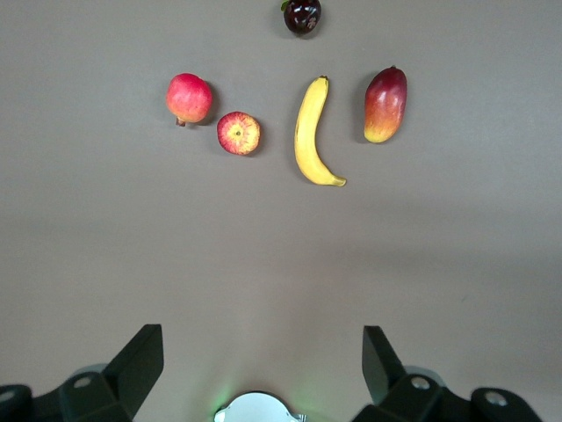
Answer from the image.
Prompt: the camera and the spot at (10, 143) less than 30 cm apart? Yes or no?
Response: no

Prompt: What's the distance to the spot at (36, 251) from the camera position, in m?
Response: It's about 0.702 m away.

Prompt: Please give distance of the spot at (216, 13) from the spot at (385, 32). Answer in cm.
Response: Looks like 29.3 cm.

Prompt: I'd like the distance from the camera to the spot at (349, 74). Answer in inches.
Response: 23.4 in or so.

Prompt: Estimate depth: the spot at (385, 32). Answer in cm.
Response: Its depth is about 57.7 cm.

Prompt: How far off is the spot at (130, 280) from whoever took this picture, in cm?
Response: Close to 70.4 cm.

